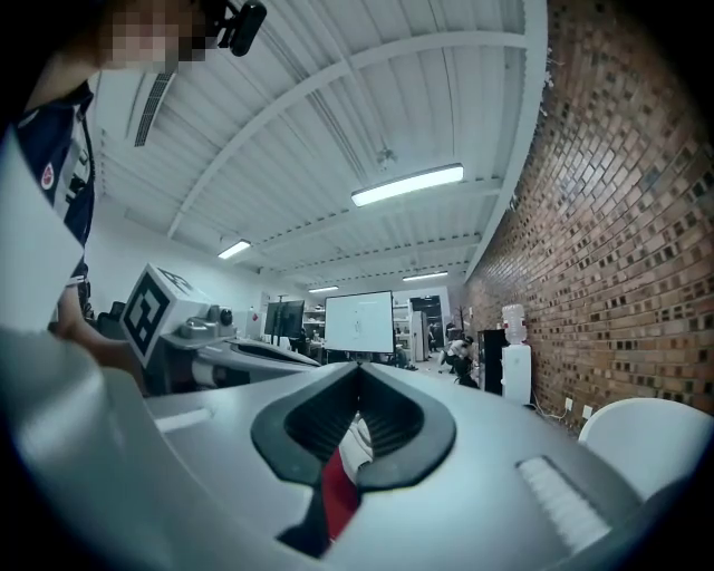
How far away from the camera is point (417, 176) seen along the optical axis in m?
1.377

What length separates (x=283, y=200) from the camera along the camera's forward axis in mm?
2156

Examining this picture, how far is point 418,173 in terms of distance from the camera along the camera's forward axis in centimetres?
137.6

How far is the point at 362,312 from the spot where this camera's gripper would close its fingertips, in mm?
2400

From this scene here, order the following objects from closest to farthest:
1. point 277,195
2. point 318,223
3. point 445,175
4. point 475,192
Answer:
point 445,175 < point 475,192 < point 277,195 < point 318,223

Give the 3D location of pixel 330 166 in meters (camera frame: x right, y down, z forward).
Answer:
(-0.338, -1.307, 1.705)

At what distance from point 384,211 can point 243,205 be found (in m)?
2.127

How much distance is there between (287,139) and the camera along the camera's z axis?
1.326 m

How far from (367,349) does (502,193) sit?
2766 millimetres

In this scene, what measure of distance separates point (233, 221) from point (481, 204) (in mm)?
4075

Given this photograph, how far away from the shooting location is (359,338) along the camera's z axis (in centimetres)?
239.0

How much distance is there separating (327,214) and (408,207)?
4.073 ft

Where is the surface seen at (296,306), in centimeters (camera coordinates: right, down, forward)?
(-116.0, 46.9, 291.8)

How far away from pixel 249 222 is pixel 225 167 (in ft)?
3.810

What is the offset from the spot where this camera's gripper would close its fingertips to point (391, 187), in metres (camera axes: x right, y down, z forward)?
(0.311, -0.965, 1.418)

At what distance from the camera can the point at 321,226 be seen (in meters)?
2.621

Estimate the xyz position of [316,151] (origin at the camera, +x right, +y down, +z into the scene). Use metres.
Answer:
(-0.466, -1.372, 1.497)

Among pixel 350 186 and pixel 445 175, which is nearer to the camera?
pixel 445 175

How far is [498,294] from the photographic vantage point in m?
2.248

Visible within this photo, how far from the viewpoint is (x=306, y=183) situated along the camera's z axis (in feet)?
6.291

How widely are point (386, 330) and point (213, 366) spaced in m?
2.294

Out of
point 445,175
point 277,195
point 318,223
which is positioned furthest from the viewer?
point 318,223

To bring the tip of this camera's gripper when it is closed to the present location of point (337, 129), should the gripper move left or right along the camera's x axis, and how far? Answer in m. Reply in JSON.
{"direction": "left", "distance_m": 0.211}

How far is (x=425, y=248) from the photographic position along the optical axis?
3.291 m

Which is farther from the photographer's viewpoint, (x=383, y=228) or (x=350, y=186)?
(x=383, y=228)

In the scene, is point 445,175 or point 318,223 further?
point 318,223

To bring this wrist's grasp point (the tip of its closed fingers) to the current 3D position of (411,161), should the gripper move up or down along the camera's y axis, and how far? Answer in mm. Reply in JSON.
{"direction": "up", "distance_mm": 1404}
